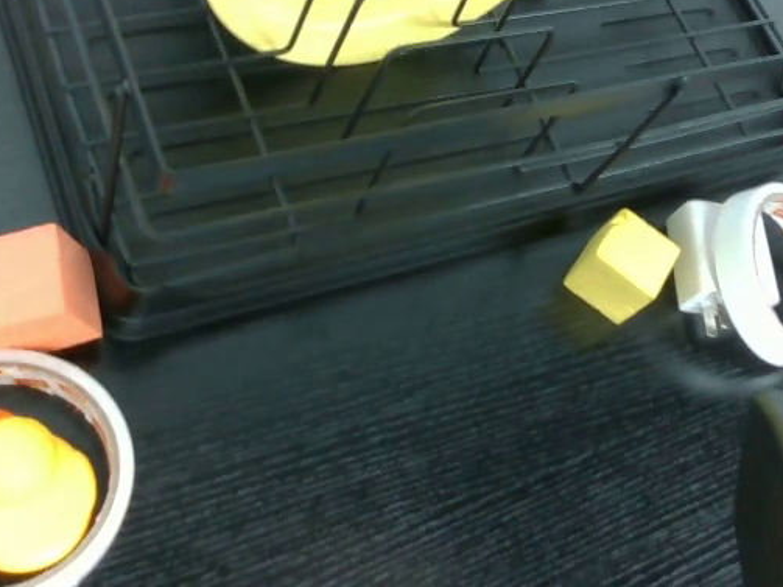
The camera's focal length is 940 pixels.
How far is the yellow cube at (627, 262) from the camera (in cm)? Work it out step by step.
Real size ~ 5.0 cm
Endpoints: (594, 307), (653, 228)
Size in the image = sqrt((653 - 594)**2 + (307 - 228)**2) = 99 px
Depth = focal length * real size / size in the image = 940 * 5.0 / 99 = 47.5 cm
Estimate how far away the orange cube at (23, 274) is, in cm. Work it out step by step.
Real size ~ 4.5 cm
Endpoints: (17, 232), (36, 349)
Size in the image = sqrt((36 - 17)**2 + (349 - 232)**2) = 119 px
Depth = focal length * real size / size in the image = 940 * 4.5 / 119 = 35.5 cm
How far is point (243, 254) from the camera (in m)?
0.407
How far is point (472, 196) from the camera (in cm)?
47.4
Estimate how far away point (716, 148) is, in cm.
55.0
